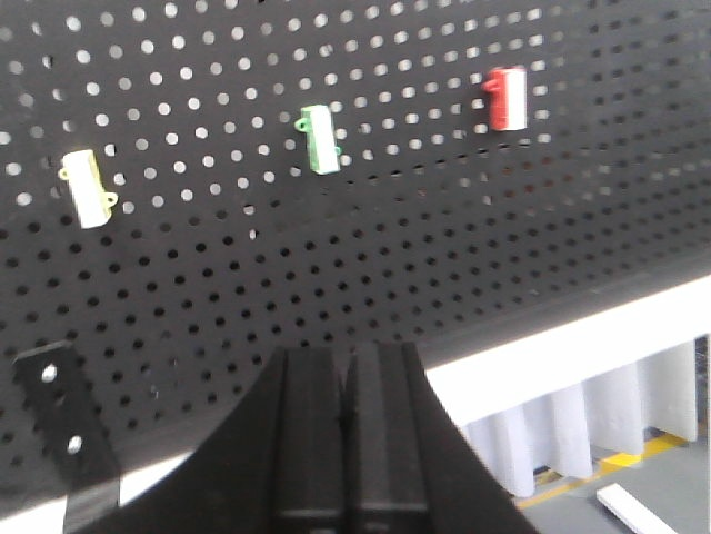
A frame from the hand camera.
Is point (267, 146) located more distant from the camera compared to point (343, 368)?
No.
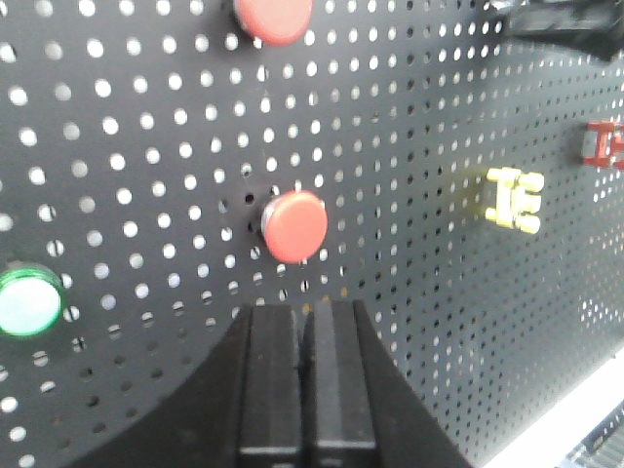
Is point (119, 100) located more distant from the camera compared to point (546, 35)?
No.
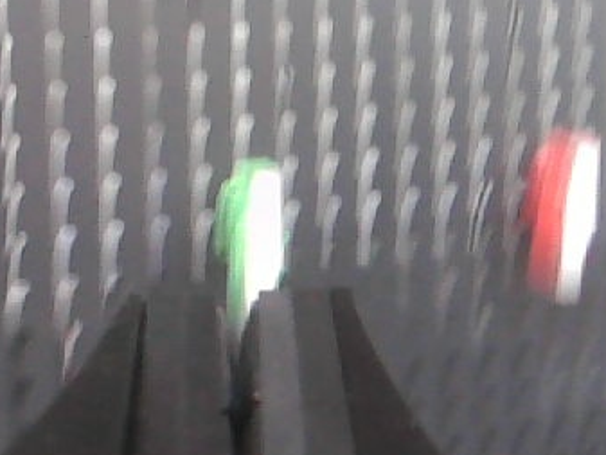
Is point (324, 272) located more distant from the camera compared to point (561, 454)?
No.
